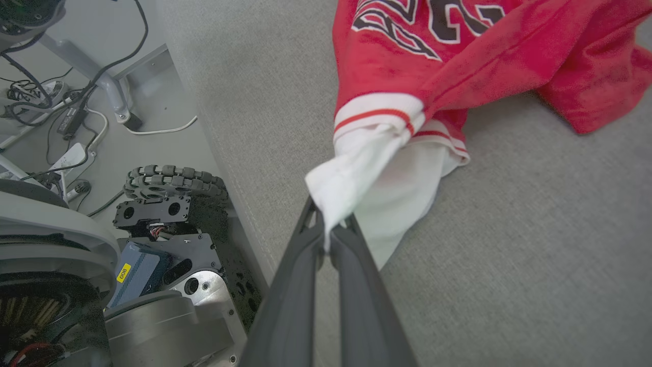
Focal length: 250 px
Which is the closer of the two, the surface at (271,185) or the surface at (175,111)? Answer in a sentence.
The closer one is the surface at (271,185).
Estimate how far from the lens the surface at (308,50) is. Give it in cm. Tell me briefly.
Depth: 25.3cm.
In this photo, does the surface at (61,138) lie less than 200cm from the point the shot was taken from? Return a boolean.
True
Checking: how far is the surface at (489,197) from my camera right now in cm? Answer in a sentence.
The camera is 16.8cm from the surface at (489,197).
